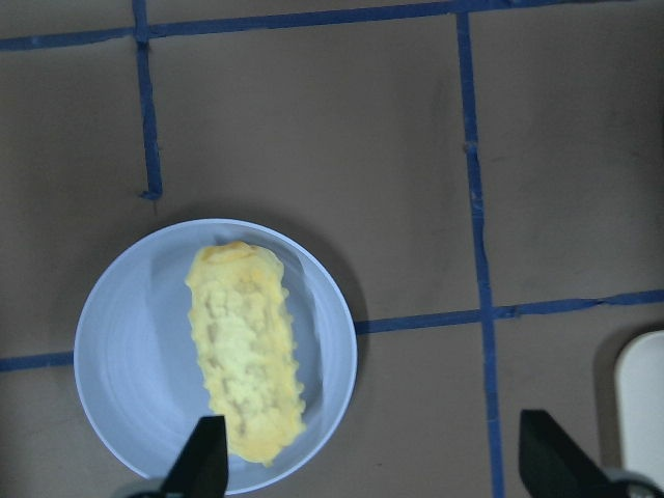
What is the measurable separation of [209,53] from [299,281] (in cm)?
18.4

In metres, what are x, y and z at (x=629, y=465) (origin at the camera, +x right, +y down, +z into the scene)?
(0.236, 0.173, 0.383)

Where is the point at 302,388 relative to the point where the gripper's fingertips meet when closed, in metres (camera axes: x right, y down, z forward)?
(-0.034, 0.041, 0.181)

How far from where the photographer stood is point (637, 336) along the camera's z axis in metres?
0.381

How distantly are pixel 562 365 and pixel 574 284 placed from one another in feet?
0.212

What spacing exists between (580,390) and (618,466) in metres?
0.071

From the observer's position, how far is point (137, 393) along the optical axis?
0.362 m

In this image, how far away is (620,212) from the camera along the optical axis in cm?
37.8

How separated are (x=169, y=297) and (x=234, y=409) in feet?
0.327

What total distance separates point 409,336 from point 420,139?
0.499 feet

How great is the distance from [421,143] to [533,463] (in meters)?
0.274

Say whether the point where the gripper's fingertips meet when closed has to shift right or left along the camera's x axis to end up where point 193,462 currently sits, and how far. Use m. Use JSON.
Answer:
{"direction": "left", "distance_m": 0.046}

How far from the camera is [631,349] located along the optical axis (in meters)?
0.377

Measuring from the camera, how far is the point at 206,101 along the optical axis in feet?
1.186

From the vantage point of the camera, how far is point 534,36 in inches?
14.60

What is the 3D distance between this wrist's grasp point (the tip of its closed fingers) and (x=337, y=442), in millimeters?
235

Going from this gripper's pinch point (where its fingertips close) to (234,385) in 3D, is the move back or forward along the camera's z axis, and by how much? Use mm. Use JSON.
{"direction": "forward", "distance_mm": 161}

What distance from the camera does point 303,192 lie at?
1.206ft

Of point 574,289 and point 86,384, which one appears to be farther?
point 574,289

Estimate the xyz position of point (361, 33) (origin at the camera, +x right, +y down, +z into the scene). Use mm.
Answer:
(21, -163, 365)

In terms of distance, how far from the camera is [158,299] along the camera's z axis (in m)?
0.363

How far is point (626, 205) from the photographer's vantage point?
37.8 cm

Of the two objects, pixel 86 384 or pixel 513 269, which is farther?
pixel 513 269

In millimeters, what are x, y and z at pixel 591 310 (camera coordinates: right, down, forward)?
(203, 49, 380)
